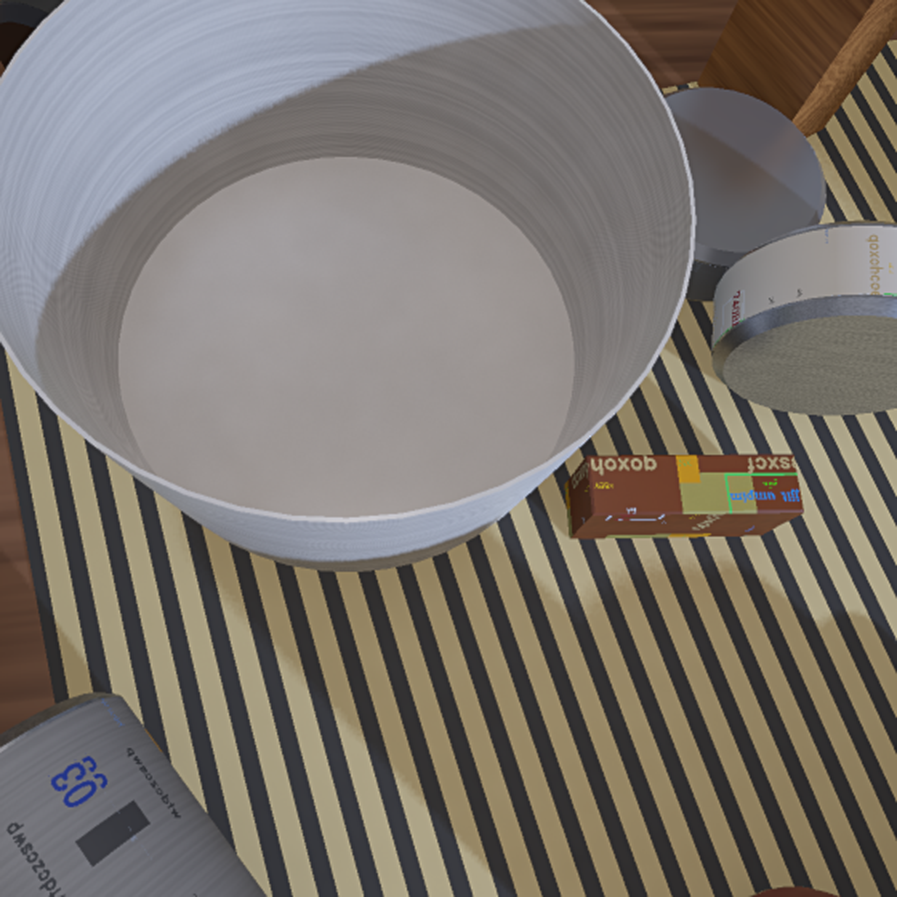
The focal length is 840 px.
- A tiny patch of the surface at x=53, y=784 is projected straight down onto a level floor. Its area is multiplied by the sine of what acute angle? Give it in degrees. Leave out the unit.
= 60
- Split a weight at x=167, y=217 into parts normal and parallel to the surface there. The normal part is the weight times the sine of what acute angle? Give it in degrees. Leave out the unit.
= 5
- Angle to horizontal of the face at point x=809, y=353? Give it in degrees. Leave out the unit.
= 90
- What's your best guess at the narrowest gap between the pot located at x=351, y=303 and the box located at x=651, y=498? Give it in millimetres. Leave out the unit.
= 6
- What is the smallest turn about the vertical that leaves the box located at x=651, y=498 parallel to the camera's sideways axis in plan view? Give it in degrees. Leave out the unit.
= 2
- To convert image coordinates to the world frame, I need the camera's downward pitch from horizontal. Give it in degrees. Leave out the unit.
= 70
